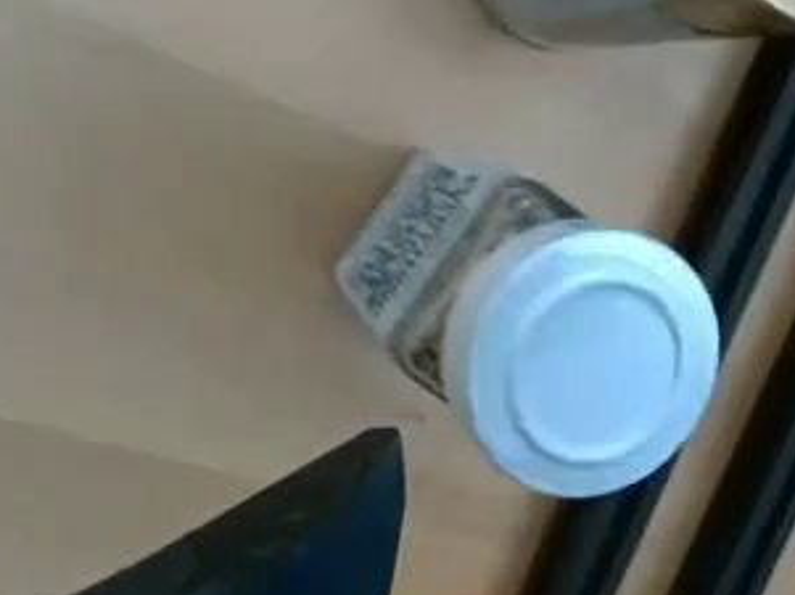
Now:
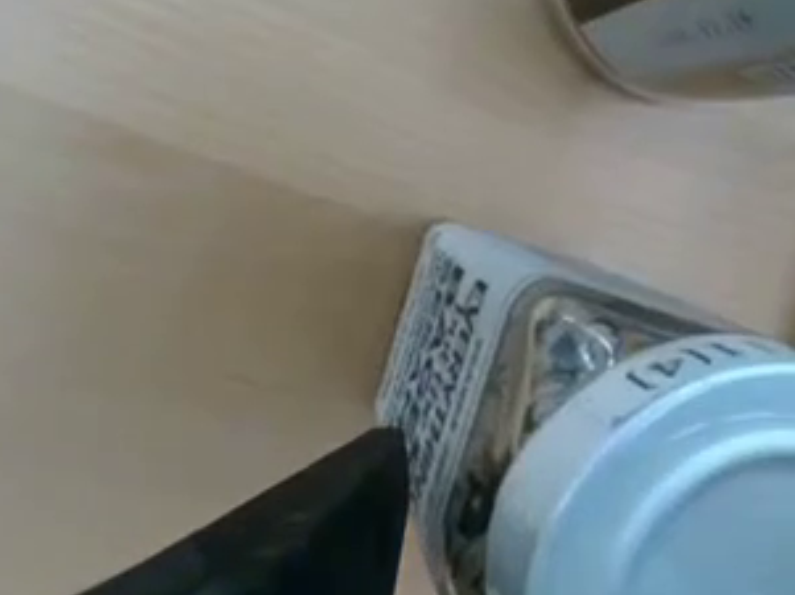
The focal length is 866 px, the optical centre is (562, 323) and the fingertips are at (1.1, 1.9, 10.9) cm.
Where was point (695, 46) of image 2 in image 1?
[562, 3]
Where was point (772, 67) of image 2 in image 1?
[611, 21]
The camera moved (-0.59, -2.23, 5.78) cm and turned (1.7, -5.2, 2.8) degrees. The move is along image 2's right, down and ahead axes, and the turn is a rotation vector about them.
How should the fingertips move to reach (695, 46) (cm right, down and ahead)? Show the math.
Same point in image 1: (562, 3)
Lens distortion: small
Without the rotation = (562, 3) rotated by (-1.7, 5.2, -2.8) degrees = (625, 29)
Shift in x = 625 - 695 = -70 px
Pixels from centre = 625 - 562 = 63 px
Depth = (focal length * move right - pixels from centre * move ahead) / shift = (866 * (-0.59) - 63 * 5.78) / (-70) = (-510.94 - 364.14) / (-70) = -875.08 / (-70) = 12.5 cm
Right of the camera = (x - centre x) * depth / focal length = (695 - 562) * 12.5 / 866 = 1.9 cm
Down from the camera = (y - centre y) * depth / focal length = (46 - 323) * 12.5 / 866 = -4.0 cm
Offset = (right, down, depth) - fingertips = (1.9, -4.0, 12.5) - (1.1, 1.9, 10.9) = (0.8, -5.9, 1.6) cm
Between the fingers? no
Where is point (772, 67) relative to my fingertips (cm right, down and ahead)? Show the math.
Same point in image 1: (611, 21)
Lens distortion: small
Without the rotation = (611, 21) rotated by (-1.7, 5.2, -2.8) degrees = (675, 43)
Shift in x = 675 - 772 = -97 px
Pixels from centre = 675 - 562 = 113 px
Depth = (focal length * move right - pixels from centre * move ahead) / shift = (866 * (-0.59) - 113 * 5.78) / (-97) = (-510.94 - 653.14) / (-97) = -1164.08 / (-97) = 12.0 cm
Right of the camera = (x - centre x) * depth / focal length = (772 - 562) * 12.0 / 866 = 2.9 cm
Down from the camera = (y - centre y) * depth / focal length = (67 - 323) * 12.0 / 866 = -3.5 cm
Offset = (right, down, depth) - fingertips = (2.9, -3.5, 12.0) - (1.1, 1.9, 10.9) = (1.8, -5.4, 1.1) cm
Between the fingers? no
